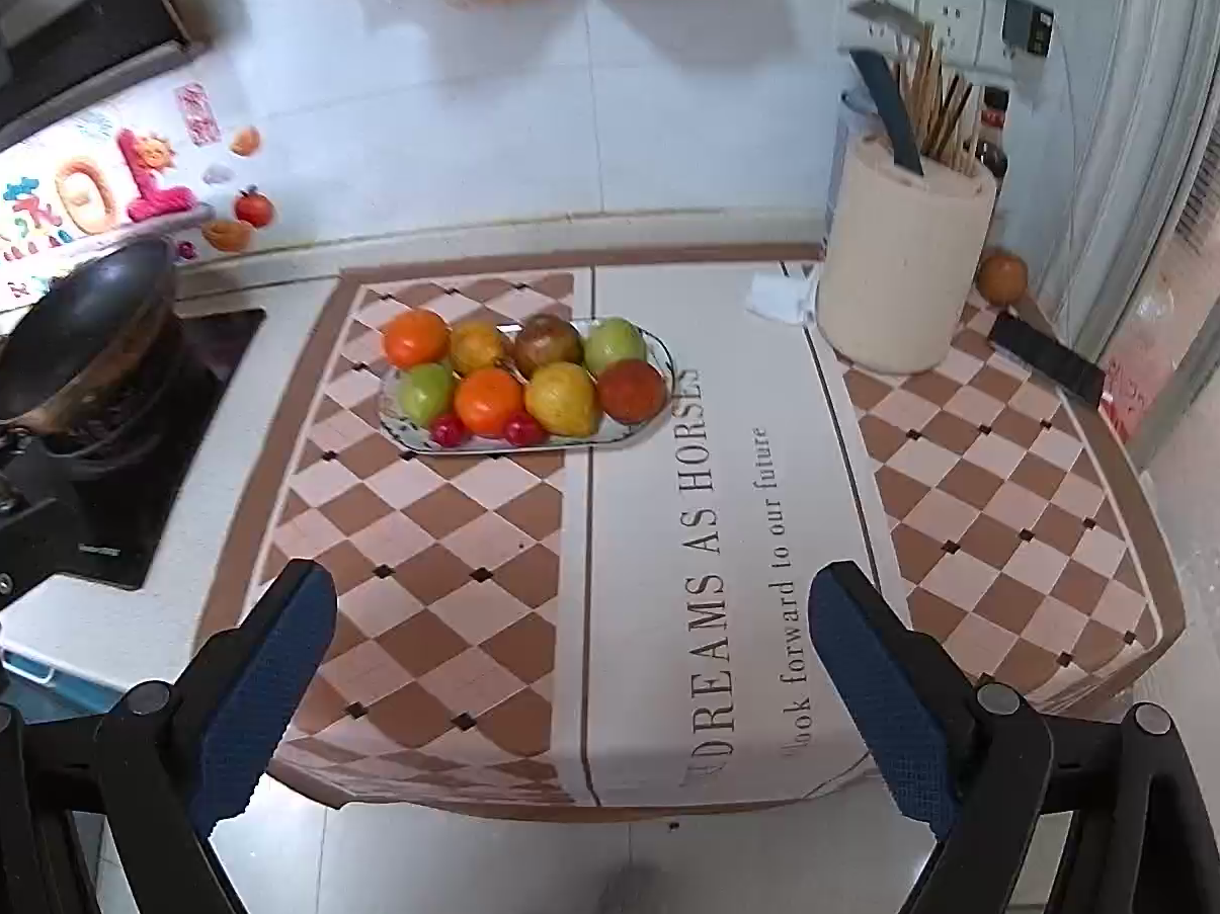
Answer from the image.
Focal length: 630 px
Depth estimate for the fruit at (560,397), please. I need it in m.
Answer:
0.515 m
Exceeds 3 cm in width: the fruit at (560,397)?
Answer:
Yes
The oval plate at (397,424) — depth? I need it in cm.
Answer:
56.3 cm
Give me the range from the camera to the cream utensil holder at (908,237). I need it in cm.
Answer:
47.0 cm
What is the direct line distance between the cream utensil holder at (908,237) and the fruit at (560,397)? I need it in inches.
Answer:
13.1 in
